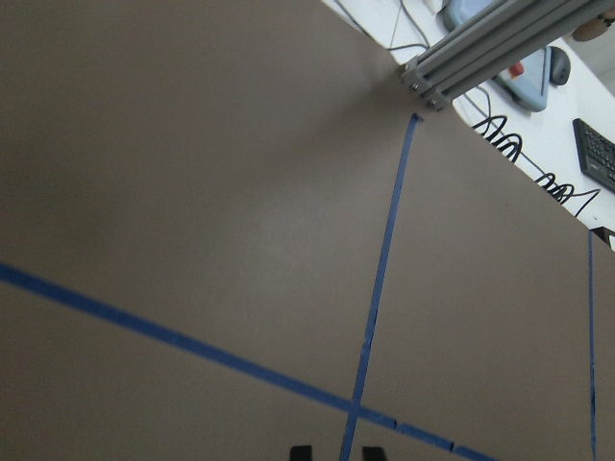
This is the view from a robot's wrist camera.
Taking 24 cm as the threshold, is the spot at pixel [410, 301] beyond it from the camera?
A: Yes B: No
A
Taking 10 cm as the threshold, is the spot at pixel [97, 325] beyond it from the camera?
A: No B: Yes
B
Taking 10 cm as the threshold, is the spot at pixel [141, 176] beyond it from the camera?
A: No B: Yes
B
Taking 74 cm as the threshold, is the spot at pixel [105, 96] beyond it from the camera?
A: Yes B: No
B
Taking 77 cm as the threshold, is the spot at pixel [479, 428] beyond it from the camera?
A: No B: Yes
A
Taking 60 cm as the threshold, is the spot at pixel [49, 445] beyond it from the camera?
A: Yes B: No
B
